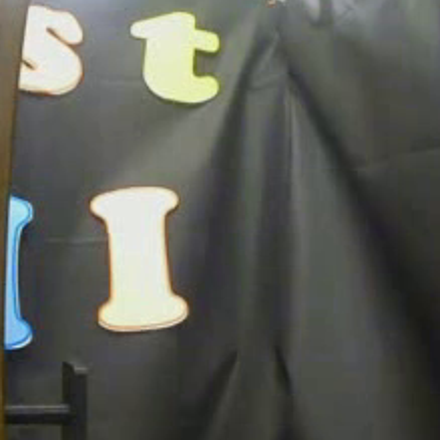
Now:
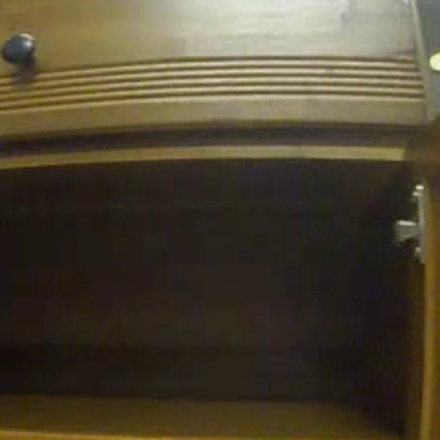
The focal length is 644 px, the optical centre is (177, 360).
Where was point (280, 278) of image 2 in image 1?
out of view
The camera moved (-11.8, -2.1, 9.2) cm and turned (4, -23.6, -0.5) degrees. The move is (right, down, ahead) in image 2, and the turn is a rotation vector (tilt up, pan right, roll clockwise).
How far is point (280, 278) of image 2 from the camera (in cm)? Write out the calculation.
Match in image 1: out of view, so can't triangulate
Estimated depth ≈ 76.9 cm
